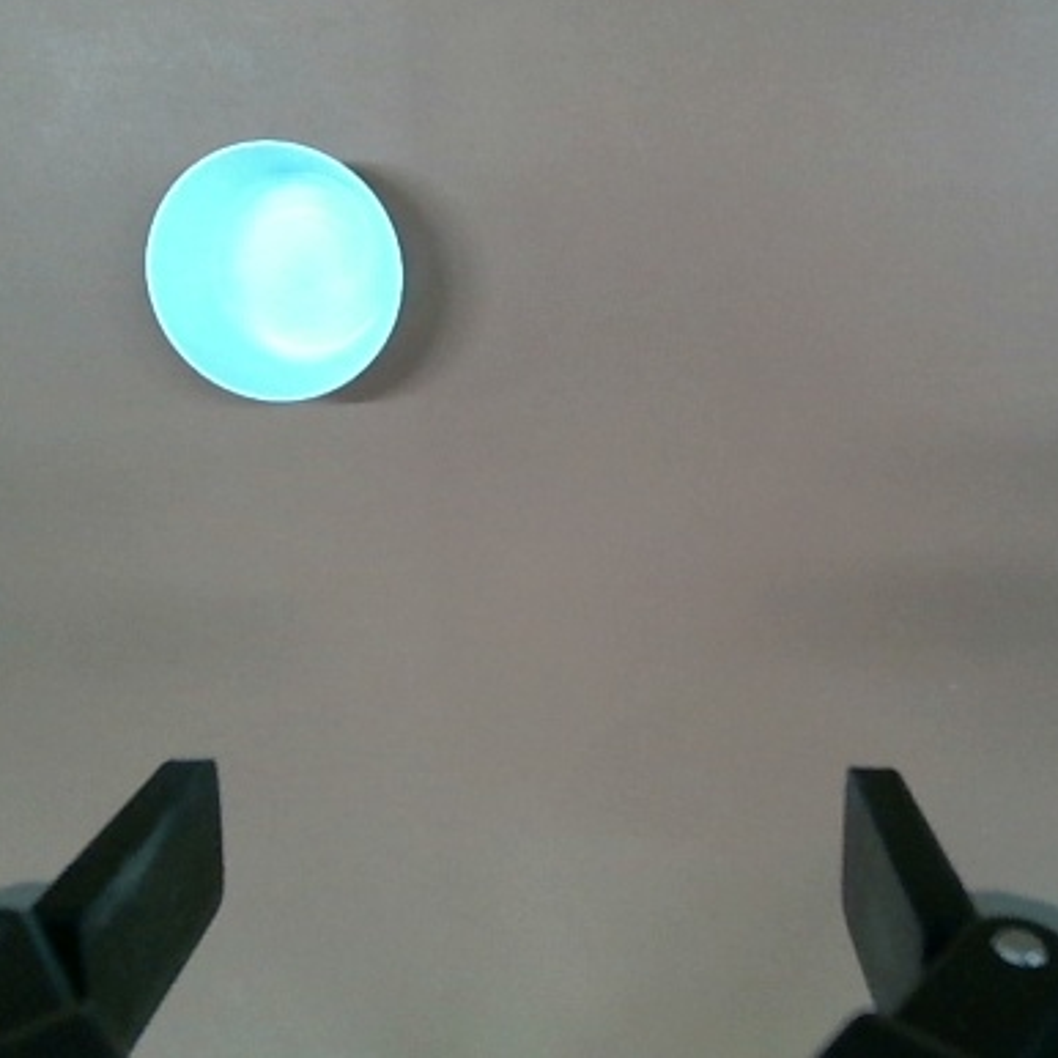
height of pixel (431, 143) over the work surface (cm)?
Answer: Around 0.0 cm.
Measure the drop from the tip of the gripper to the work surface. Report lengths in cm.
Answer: Around 37.6 cm.
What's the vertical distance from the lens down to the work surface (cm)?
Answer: Around 52.7 cm.
